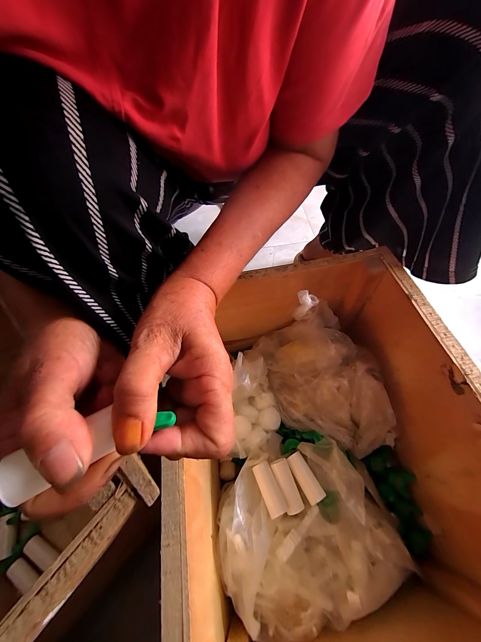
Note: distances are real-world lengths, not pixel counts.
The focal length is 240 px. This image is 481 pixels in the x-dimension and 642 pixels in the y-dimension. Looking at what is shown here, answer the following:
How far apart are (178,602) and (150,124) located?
1.046 feet

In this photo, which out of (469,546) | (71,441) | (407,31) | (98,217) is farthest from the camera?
(469,546)

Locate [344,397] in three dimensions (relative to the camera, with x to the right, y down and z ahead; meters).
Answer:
(0.143, 0.103, 0.340)

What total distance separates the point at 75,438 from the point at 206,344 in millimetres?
74

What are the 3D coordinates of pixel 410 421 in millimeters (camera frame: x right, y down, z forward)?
(234, 136, 342)

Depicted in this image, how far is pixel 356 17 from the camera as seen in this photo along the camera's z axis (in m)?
0.14

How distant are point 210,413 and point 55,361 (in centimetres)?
8.7

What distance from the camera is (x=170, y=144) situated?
0.533 feet

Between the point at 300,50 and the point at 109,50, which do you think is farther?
the point at 300,50

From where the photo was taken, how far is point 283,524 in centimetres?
30.9

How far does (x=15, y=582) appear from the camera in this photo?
0.38 meters

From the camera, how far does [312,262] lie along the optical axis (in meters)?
0.32

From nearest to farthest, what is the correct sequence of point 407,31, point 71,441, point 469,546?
point 71,441
point 407,31
point 469,546

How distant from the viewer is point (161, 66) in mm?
129

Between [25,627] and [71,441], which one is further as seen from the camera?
[25,627]

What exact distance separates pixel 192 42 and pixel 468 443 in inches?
15.50

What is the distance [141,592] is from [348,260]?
1.847 feet

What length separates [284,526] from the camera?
1.013 ft

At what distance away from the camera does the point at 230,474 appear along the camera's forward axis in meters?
0.40

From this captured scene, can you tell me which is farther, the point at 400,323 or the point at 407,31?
the point at 400,323

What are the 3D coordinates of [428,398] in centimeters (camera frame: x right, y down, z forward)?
(22.5, 9.0, 29.6)

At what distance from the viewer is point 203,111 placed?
15.3 cm

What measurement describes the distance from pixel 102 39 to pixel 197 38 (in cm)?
5.0
